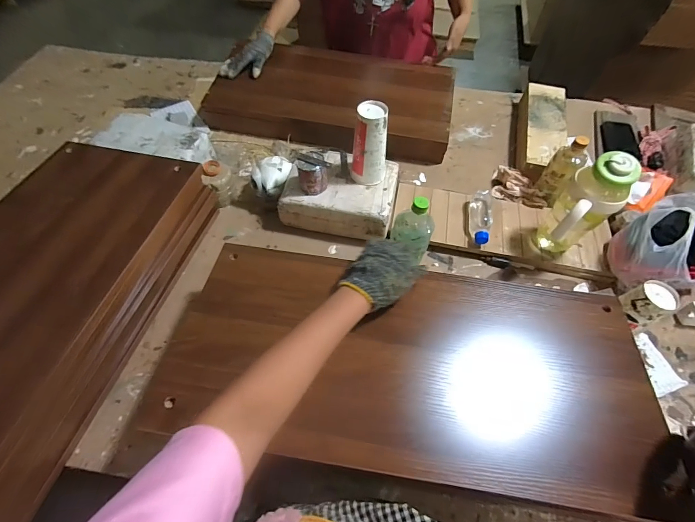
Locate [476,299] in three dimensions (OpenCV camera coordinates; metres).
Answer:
(0.225, 0.067, 0.587)

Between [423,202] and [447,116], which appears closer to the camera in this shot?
[423,202]

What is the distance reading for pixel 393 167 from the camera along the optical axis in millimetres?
837

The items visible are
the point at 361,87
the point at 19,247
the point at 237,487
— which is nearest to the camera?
the point at 237,487

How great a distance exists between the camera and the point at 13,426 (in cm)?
44.2

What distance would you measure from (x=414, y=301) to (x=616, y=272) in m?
0.54

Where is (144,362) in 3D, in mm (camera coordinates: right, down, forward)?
(-395, 199, 655)

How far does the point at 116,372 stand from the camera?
24.30 inches

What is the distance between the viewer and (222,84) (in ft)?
3.23

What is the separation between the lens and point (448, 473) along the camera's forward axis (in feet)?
1.42

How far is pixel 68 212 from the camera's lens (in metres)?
0.62

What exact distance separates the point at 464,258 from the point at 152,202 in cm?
69.5

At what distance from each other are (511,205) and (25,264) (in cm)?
103.7

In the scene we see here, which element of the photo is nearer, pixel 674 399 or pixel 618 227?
pixel 674 399

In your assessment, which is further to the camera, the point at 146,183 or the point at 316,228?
the point at 316,228

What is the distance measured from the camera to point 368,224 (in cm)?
77.1

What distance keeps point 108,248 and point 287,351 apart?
407 millimetres

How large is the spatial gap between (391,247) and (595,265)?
566 millimetres

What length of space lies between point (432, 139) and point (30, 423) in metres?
1.02

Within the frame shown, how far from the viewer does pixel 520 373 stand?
53.2 centimetres

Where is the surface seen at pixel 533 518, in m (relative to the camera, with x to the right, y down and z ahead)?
(0.293, 0.405, 0.528)

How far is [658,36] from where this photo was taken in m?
1.39

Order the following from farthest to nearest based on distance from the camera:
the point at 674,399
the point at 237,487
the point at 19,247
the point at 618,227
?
the point at 618,227
the point at 674,399
the point at 19,247
the point at 237,487
